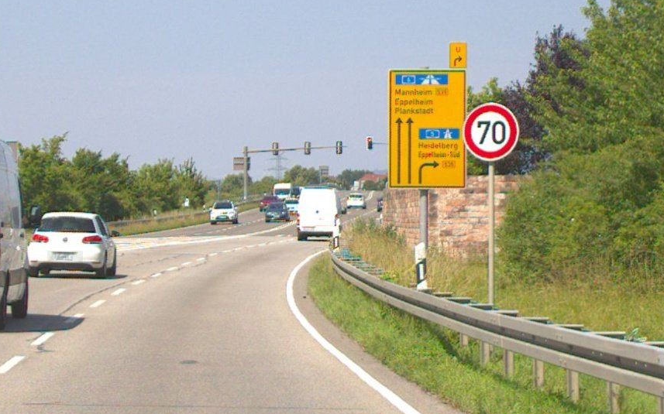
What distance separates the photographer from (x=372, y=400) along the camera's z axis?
74.8 feet

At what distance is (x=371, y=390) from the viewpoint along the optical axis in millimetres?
24462

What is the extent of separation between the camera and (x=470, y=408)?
2240cm

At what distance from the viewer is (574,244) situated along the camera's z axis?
161 feet

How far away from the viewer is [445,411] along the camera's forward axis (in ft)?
71.2

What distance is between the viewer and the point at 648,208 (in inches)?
1657

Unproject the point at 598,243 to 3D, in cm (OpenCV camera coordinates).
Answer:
(473, 64, 4723)

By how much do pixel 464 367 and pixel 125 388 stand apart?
480 centimetres

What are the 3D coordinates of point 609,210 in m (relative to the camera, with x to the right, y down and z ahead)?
(4.93, 0.07, 47.27)

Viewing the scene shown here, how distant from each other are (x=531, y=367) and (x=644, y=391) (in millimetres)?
6034

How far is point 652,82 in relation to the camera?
48.3m

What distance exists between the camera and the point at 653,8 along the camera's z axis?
187 ft

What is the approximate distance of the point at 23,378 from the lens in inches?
988

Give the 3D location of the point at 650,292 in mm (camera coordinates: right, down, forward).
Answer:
(4381, 1180, 36621)
